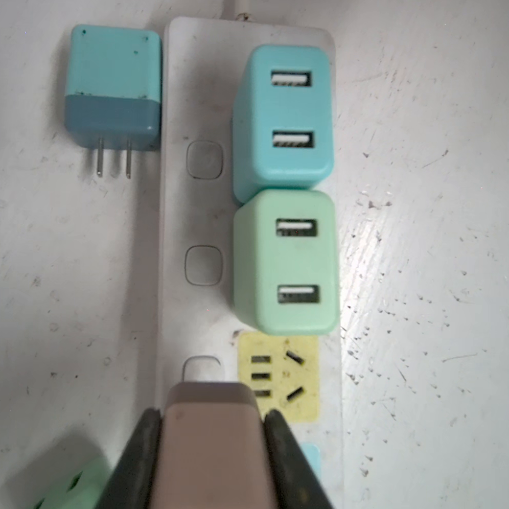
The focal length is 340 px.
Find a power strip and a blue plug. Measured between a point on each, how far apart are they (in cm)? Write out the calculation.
Power strip: pixel (208, 45), depth ≈ 15.0 cm
Blue plug: pixel (282, 102), depth ≈ 10.2 cm
Difference across the image ≈ 4.6 cm
Depth difference = 15.0 − 10.2 = 4.8 cm
Straight-line distance = √(difference across the image² + depth difference²) = √(4.6² + 4.8²) = 6.6 cm
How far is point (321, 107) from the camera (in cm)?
10.3
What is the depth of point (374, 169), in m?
0.186
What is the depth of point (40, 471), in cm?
15.6
